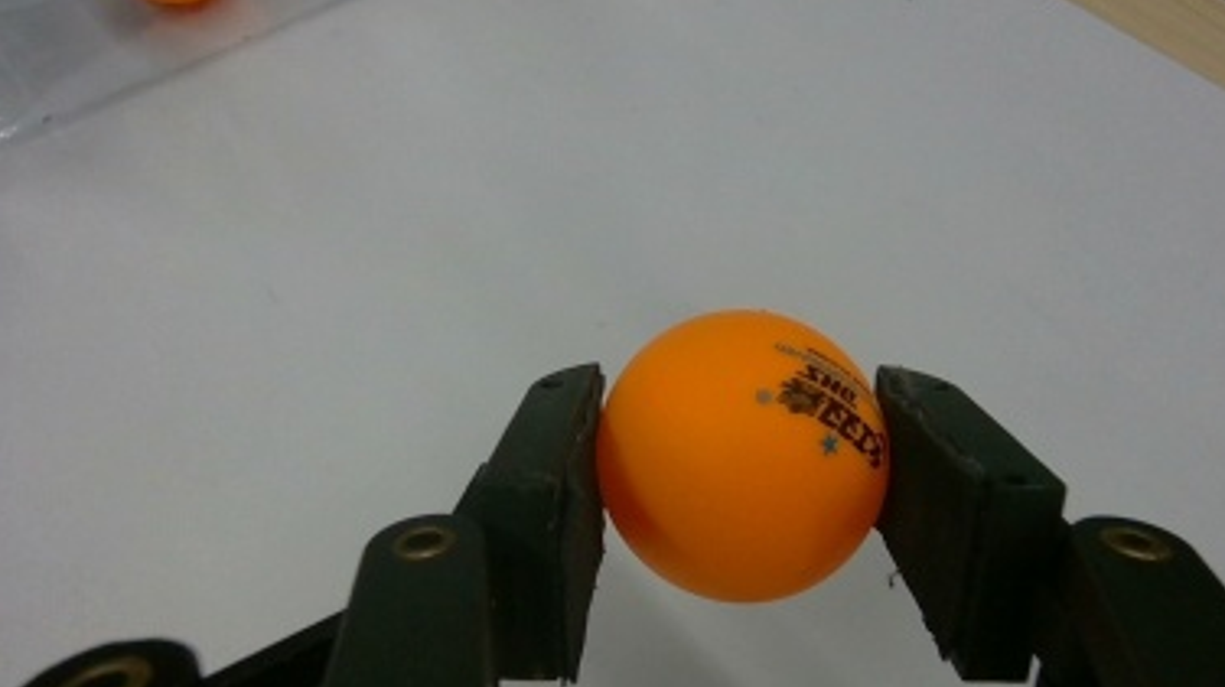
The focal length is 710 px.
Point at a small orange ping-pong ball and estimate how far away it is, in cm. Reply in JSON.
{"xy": [741, 447], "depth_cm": 7.1}
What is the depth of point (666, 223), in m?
0.214
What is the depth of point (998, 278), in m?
0.212
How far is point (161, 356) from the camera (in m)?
0.184
